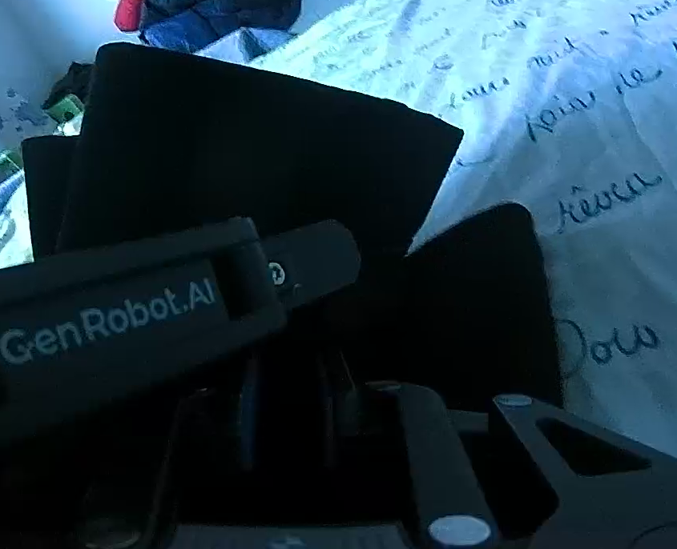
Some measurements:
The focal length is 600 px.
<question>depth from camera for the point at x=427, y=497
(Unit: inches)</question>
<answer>2.6</answer>
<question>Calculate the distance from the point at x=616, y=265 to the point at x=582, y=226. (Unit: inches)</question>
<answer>1.0</answer>
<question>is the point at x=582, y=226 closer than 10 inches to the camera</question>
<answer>Yes.</answer>
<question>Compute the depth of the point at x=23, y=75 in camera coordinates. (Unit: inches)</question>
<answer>109.0</answer>
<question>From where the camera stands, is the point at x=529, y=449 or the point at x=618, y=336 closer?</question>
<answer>point at x=529, y=449</answer>
